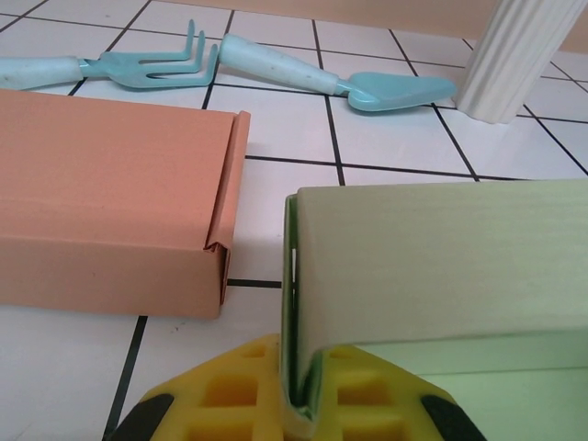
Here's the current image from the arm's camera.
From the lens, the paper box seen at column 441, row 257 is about 2.2 inches away.
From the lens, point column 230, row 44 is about 11.6 inches away.
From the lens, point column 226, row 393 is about 2.8 inches away.
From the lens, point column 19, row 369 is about 5.4 inches away.
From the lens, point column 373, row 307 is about 2.0 inches away.
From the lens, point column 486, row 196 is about 2.7 inches away.
